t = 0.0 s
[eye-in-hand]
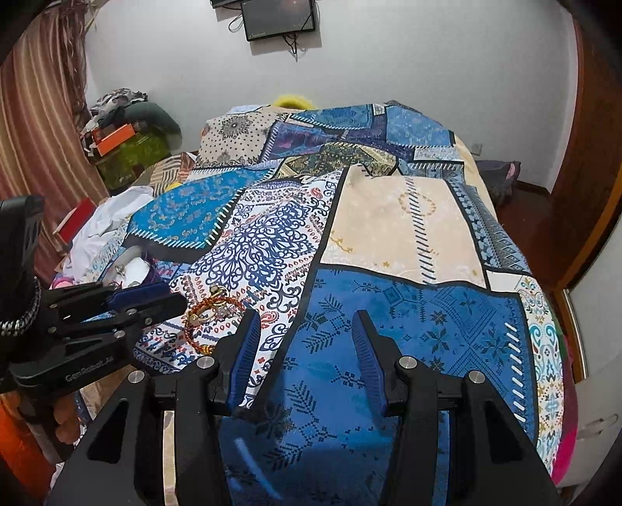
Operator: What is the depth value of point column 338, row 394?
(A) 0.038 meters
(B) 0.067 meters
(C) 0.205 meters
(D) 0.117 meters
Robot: (D)
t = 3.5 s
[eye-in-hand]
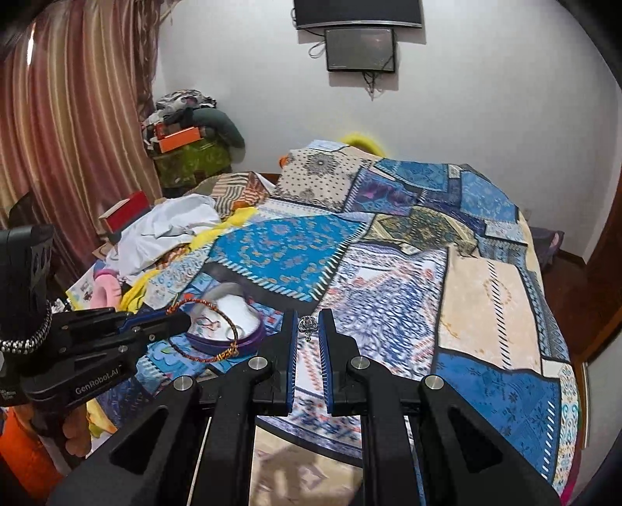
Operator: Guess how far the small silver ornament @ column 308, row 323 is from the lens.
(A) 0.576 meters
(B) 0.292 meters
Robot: (B)
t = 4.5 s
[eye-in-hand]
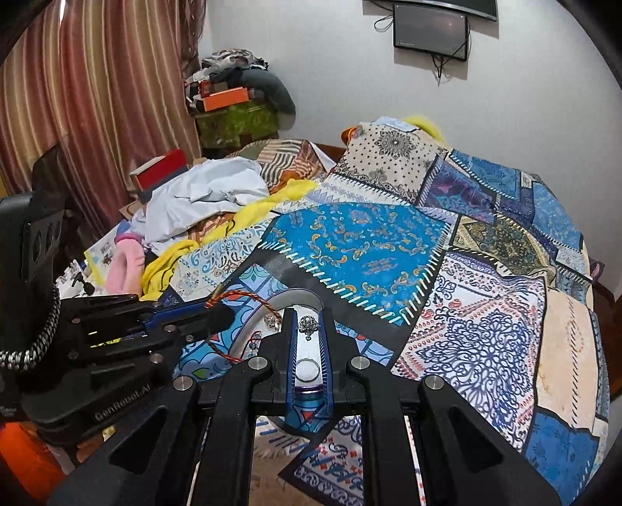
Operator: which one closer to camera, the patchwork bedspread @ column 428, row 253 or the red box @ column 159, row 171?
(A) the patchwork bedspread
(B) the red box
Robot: (A)
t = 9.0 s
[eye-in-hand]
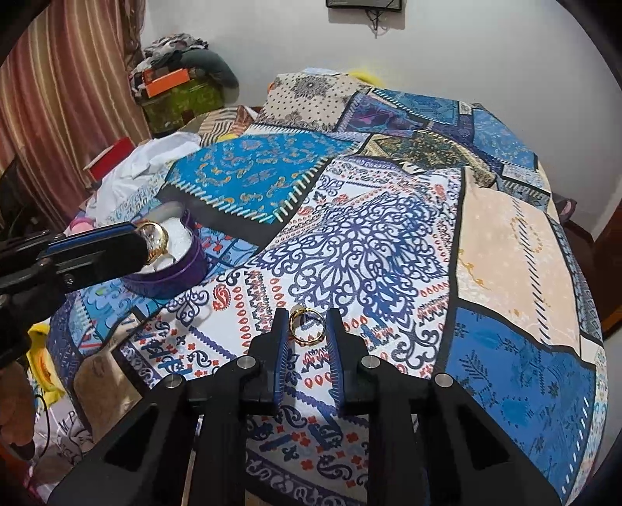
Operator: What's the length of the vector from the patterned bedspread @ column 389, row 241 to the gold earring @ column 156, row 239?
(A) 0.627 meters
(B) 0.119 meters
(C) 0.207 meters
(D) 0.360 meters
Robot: (C)
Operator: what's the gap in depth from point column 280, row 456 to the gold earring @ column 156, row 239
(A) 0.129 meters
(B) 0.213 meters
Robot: (A)
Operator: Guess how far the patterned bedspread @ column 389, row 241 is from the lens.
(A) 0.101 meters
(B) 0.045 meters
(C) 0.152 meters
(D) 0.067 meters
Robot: (C)
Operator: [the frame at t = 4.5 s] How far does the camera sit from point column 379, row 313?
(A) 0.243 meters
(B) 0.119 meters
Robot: (A)
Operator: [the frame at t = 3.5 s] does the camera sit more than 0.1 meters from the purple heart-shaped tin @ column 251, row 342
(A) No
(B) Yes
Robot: (B)
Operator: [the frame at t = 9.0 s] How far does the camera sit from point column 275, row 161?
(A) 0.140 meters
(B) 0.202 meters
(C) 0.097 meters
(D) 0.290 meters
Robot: (D)
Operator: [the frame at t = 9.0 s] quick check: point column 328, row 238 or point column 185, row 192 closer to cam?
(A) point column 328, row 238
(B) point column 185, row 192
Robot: (A)
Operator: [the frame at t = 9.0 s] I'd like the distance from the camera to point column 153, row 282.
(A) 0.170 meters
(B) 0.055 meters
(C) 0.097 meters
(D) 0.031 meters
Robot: (A)
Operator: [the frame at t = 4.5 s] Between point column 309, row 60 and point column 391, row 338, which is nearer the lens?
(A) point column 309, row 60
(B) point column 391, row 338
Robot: (B)
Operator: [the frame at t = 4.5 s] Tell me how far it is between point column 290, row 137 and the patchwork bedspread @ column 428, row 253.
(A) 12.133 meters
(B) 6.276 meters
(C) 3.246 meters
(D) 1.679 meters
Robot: (D)
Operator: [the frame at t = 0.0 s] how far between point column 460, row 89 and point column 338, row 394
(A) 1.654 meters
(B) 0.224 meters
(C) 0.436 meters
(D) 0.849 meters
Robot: (A)
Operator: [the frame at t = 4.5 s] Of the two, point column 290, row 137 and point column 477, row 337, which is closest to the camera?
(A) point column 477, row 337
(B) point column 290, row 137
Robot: (A)
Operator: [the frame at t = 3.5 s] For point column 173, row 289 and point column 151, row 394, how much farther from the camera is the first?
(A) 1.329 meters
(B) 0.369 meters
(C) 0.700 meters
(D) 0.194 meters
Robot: (D)
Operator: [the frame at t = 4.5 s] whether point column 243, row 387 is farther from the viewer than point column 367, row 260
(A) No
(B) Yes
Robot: (A)
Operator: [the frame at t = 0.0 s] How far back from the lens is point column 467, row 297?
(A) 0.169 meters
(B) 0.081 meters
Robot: (A)
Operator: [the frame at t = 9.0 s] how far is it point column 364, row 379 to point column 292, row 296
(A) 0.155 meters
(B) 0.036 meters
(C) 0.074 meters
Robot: (C)
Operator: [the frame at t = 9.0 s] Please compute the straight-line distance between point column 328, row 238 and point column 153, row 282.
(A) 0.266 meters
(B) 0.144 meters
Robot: (B)
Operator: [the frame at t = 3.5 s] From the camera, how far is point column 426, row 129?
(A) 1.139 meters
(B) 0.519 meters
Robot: (A)
